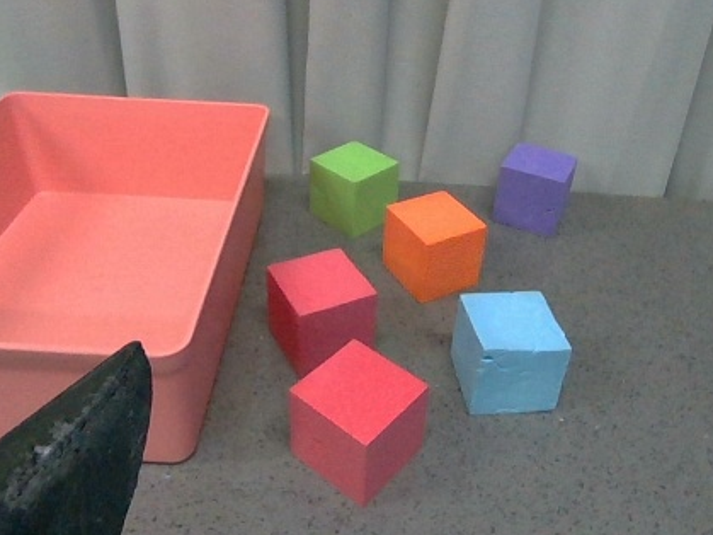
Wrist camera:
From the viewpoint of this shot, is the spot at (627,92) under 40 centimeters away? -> No
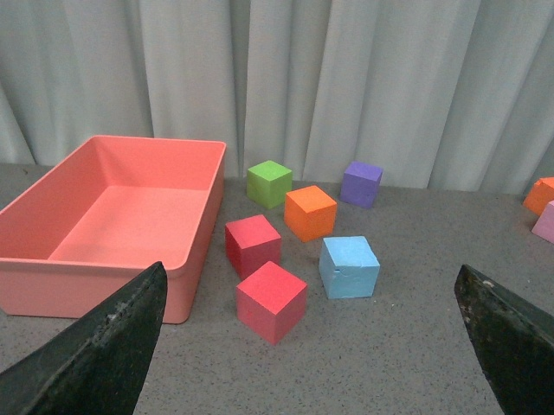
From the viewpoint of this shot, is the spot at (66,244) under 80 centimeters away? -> Yes
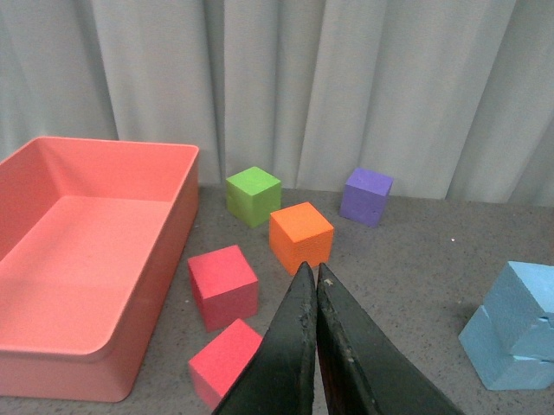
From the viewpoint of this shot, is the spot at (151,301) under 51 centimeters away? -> Yes
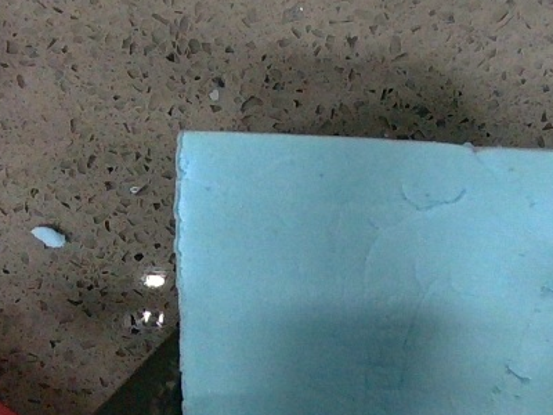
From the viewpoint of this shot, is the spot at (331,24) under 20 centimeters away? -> Yes
